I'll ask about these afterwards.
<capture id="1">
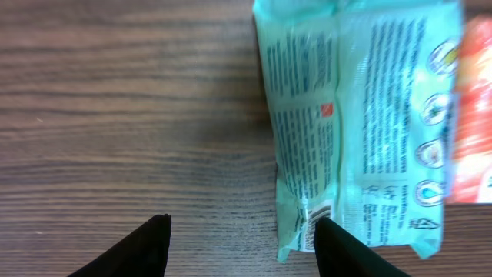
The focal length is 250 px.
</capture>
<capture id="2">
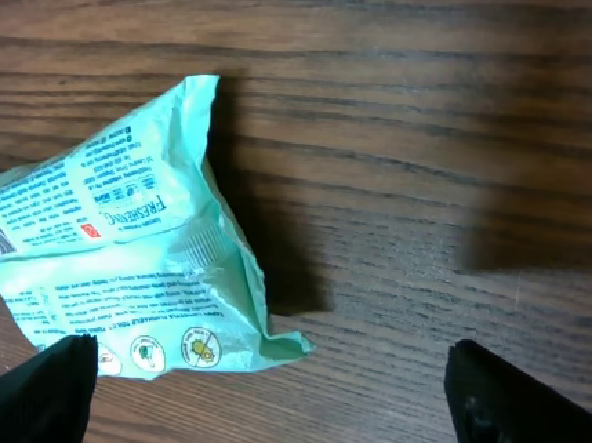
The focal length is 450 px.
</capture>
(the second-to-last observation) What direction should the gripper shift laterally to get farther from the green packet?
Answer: left
